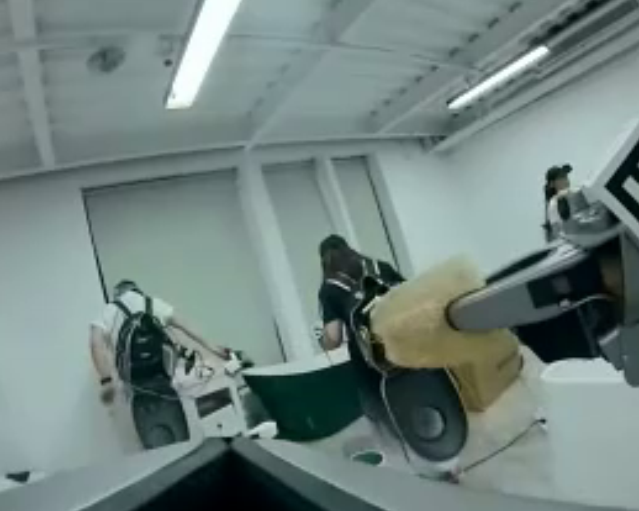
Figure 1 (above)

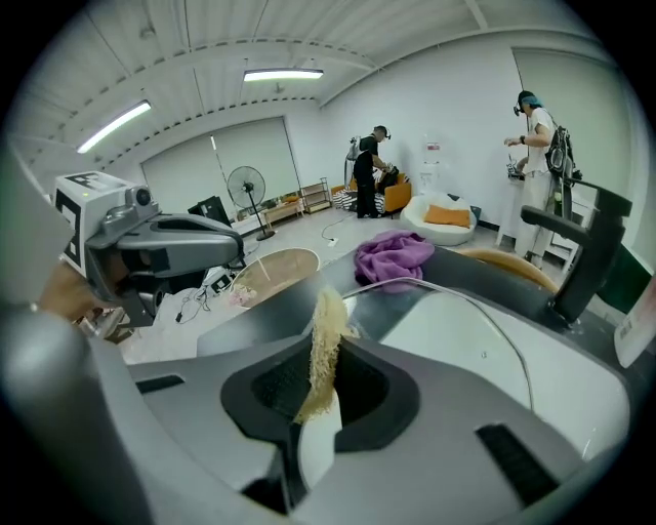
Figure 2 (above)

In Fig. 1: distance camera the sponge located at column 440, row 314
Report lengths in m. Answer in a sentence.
Seen from the camera, the sponge located at column 440, row 314 lies at a depth of 0.29 m.
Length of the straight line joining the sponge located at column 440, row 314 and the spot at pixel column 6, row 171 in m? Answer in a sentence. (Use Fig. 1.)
The segment joining the sponge located at column 440, row 314 and the spot at pixel column 6, row 171 has a length of 3.19 m.
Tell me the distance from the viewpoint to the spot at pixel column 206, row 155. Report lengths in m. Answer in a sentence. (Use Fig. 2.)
The camera sees the spot at pixel column 206, row 155 at a depth of 2.55 m.
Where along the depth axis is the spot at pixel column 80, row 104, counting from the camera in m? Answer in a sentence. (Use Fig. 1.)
The range from the camera to the spot at pixel column 80, row 104 is 2.15 m.
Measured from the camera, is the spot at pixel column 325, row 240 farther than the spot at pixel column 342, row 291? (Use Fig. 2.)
yes
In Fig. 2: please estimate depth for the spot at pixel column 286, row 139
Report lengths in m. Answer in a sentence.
The range from the camera to the spot at pixel column 286, row 139 is 3.25 m.
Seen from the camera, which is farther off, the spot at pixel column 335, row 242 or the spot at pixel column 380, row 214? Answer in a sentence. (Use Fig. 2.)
Out of the spot at pixel column 335, row 242 and the spot at pixel column 380, row 214, the one further from the camera is the spot at pixel column 380, row 214.
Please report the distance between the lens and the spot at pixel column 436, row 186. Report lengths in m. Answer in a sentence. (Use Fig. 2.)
In camera coordinates, the spot at pixel column 436, row 186 has a depth of 1.83 m.
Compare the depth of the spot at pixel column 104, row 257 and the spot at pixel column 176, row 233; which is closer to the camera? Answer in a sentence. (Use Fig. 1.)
Of the spot at pixel column 104, row 257 and the spot at pixel column 176, row 233, the lower depth value goes to the spot at pixel column 104, row 257.
